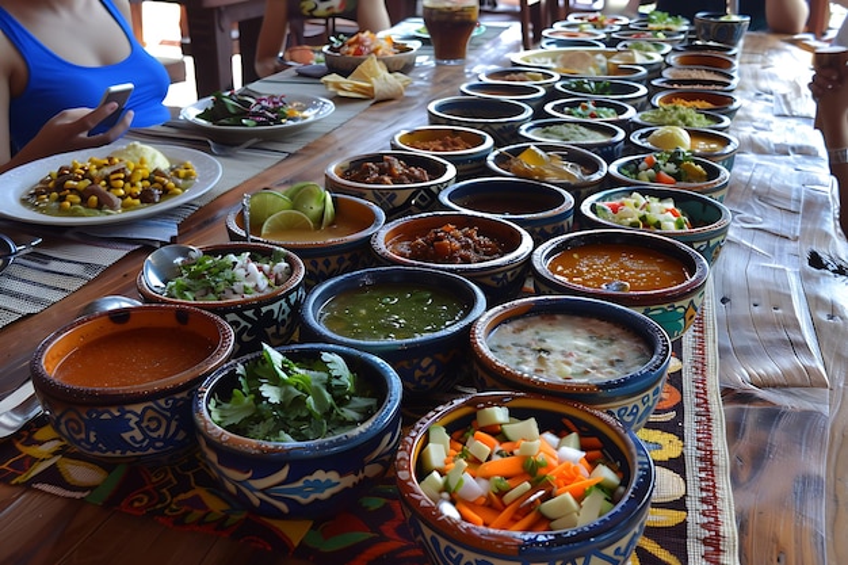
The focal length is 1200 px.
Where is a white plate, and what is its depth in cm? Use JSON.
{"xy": [264, 132], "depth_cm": 144.7}
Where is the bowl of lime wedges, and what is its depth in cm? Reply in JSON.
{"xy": [310, 226], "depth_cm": 109.0}
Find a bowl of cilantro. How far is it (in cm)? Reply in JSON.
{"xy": [300, 427], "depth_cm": 78.3}
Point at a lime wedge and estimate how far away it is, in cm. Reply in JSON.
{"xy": [285, 224], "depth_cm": 108.6}
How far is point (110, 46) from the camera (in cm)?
176.5
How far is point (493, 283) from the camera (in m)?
0.971
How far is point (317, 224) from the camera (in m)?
1.098
